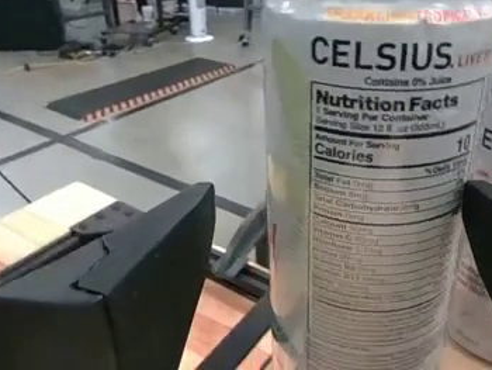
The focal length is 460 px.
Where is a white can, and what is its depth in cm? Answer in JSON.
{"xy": [378, 158], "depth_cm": 9.5}
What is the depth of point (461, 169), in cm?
10.3
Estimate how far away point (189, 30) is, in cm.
490.4
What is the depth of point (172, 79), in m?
3.470
